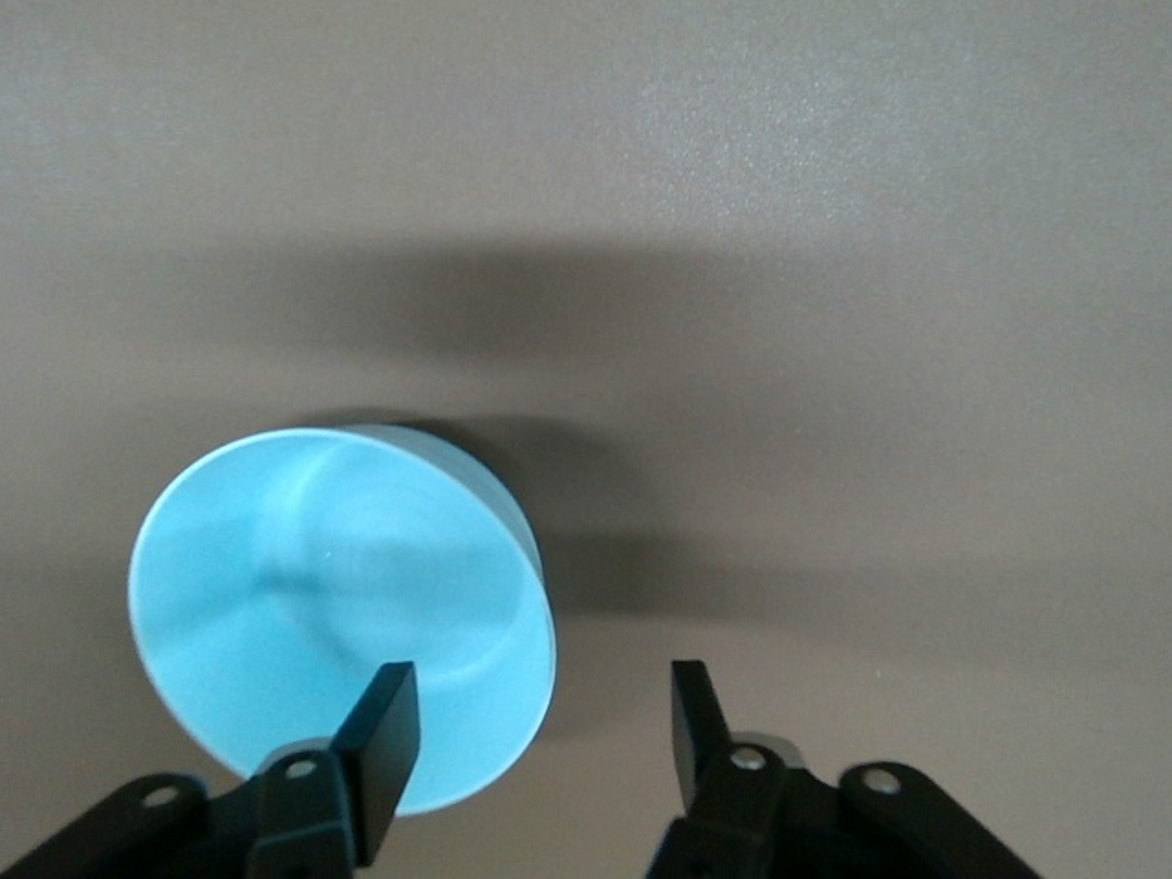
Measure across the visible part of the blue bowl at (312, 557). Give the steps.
True span ≈ 12.0 cm
Opposite edges: (132, 631), (547, 612)
Span in the image = √((547 − 132)² + (631 − 612)²) = 415 px
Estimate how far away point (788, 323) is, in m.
0.203
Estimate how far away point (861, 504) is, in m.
0.218
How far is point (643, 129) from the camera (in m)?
0.192
